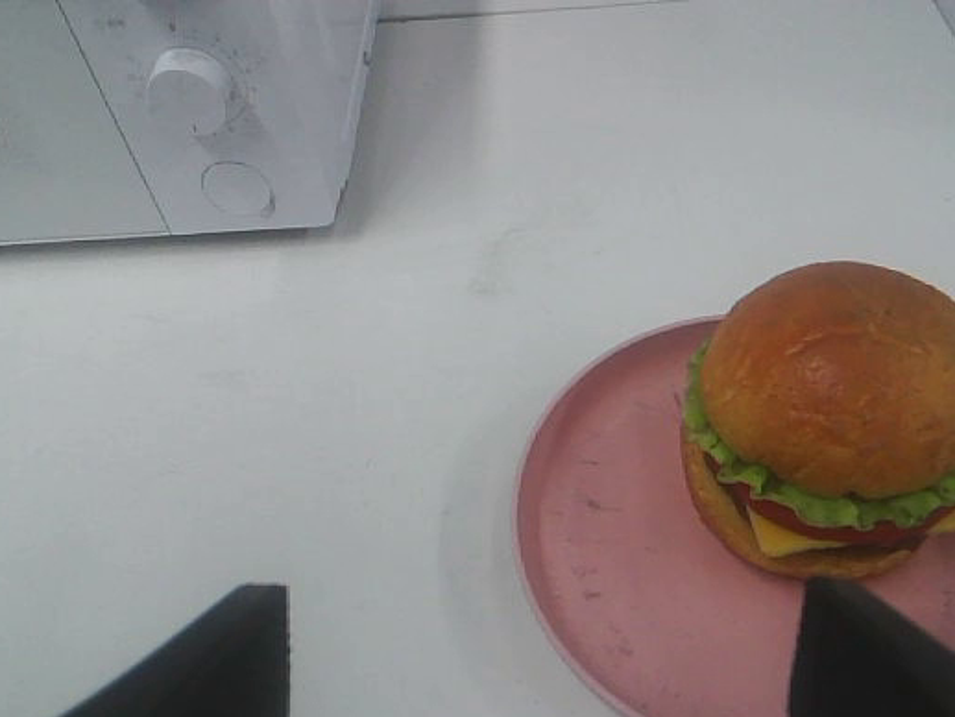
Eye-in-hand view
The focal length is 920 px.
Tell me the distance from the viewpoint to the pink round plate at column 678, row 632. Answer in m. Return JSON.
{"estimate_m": 0.356}
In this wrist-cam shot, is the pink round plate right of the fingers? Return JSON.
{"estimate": true}
